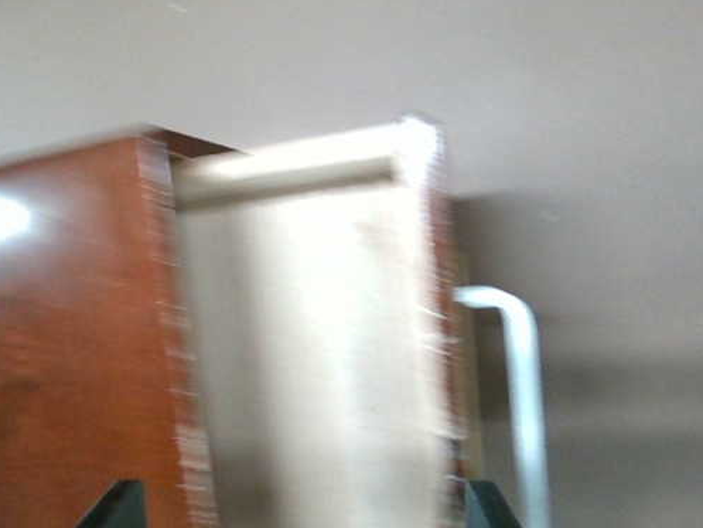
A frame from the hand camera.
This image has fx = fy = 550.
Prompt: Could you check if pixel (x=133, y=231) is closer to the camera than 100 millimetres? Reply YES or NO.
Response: NO

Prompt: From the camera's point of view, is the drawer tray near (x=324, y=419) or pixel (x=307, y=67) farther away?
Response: pixel (x=307, y=67)

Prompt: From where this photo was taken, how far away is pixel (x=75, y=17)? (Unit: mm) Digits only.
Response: 509

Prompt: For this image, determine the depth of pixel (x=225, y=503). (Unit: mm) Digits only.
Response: 296

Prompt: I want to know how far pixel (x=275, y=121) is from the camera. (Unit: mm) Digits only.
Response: 456

